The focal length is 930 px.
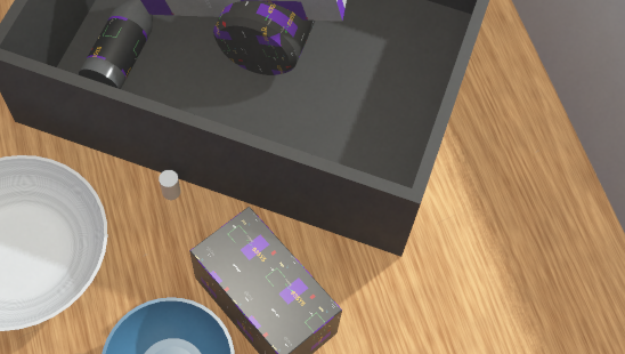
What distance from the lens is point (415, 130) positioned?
923 mm

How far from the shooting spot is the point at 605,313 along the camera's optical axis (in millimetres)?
851

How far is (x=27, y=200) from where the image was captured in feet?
2.848

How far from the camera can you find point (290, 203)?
33.47 inches

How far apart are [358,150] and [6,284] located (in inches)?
13.87

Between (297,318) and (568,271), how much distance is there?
0.274 m

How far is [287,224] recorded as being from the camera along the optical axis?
876 mm

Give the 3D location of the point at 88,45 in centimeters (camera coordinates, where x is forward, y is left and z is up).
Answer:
(95.0, 23.0, 13.5)

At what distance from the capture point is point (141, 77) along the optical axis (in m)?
0.936

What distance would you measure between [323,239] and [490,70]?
260 millimetres

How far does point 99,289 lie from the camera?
0.840m

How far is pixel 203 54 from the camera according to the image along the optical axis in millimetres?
951

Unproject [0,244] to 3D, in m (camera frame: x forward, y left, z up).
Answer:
(0.850, 0.286, -0.062)

